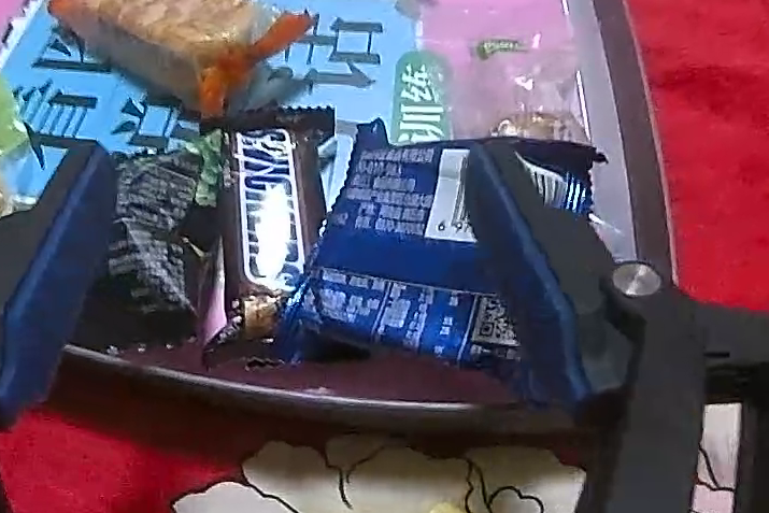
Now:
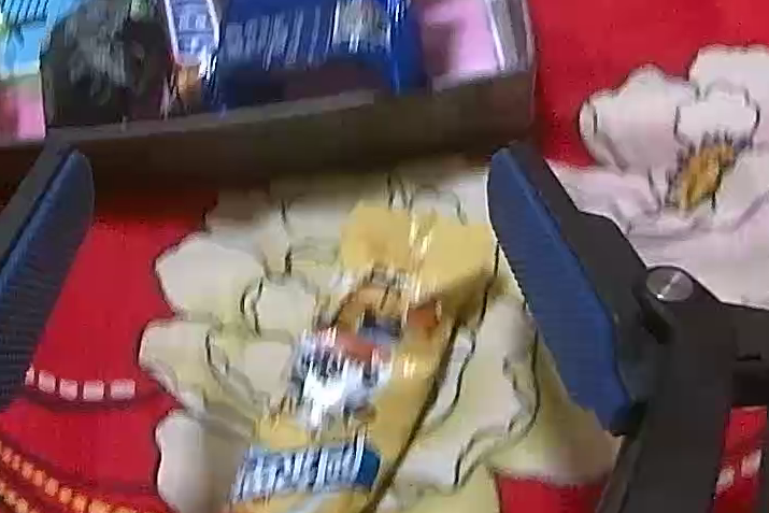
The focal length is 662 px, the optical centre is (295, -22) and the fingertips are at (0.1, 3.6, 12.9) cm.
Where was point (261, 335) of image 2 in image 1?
out of view
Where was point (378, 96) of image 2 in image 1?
[489, 405]
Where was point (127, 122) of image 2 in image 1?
[174, 347]
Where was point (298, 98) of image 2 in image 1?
[400, 381]
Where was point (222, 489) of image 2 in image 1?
out of view
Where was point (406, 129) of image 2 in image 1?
[504, 428]
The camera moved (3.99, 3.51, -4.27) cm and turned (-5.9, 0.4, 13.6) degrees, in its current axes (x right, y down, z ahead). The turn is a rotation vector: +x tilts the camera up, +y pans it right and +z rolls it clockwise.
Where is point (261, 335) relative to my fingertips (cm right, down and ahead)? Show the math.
Match in image 1: out of view, so can't triangulate
Depth by eye ≈ 15.3 cm
Right of the camera ≈ -0.9 cm
Down from the camera ≈ 9.2 cm
From the fingertips = (right, down, depth) - fingertips = (-0.9, 9.2, 15.3) - (0.1, 3.6, 12.9) = (-1.0, 5.6, 2.4) cm
Between the fingers? no
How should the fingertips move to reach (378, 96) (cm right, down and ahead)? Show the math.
Match in image 1: (489, 405)
Lens distortion: too large to triangulate
Depth by eye ≈ 16.3 cm
Right of the camera = (x - centre x) · depth / focal length = (378 - 295) · 16.3 / 662 = 2.0 cm
Down from the camera = (y - centre y) · depth / focal length = (96 - (-22)) · 16.3 / 662 = 2.9 cm
From the fingertips = (right, down, depth) - fingertips = (2.0, 2.9, 16.3) - (0.1, 3.6, 12.9) = (1.9, -0.7, 3.4) cm
Between the fingers? no
